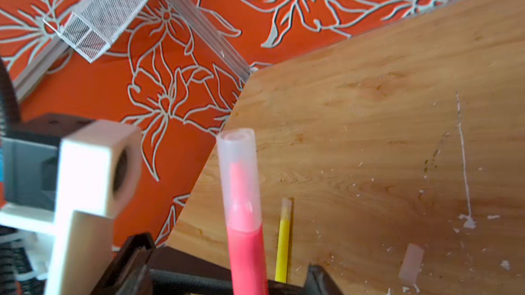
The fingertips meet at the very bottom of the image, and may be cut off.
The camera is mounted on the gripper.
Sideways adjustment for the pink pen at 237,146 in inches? 0.2 in right
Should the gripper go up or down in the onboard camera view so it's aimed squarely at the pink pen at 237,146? up
